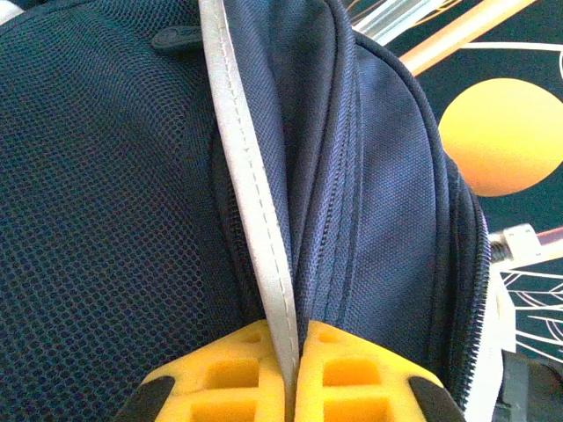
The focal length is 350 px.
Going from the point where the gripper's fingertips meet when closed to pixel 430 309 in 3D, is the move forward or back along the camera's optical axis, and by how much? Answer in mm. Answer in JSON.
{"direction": "forward", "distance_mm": 37}

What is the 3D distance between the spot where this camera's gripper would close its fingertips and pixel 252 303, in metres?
0.01

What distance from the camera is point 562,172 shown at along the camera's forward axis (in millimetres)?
490

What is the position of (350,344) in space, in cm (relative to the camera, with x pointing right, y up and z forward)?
(1.6, -2.9, 7.7)

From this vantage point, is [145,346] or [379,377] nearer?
[379,377]

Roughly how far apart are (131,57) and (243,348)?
11.8cm

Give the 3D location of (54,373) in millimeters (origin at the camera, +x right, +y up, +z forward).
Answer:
(-63, -45, 96)

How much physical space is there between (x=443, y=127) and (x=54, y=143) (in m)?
0.58

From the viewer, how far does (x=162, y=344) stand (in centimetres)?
10.1

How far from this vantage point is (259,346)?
0.08 meters

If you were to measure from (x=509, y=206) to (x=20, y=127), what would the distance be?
1.984 feet

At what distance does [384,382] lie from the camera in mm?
63

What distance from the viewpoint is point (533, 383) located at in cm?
16.5

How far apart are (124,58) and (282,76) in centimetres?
6.6

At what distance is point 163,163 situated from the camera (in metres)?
0.12

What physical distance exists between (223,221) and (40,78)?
0.09 m

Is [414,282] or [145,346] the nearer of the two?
[145,346]

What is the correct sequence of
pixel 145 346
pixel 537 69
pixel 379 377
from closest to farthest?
pixel 379 377
pixel 145 346
pixel 537 69

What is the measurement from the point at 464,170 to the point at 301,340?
0.57 m

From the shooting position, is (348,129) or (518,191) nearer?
(348,129)

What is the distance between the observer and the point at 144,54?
13.5 centimetres

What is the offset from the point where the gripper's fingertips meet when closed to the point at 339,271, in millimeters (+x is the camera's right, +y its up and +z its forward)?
(17, 17, 11)

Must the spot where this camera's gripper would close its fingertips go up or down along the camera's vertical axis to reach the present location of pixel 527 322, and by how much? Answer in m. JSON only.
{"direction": "down", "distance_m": 0.135}

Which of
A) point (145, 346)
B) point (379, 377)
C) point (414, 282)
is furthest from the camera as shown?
point (414, 282)

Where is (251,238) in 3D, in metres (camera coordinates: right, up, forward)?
(-0.006, -0.006, 0.076)

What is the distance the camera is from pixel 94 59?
5.29 inches

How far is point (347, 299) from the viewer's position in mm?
109
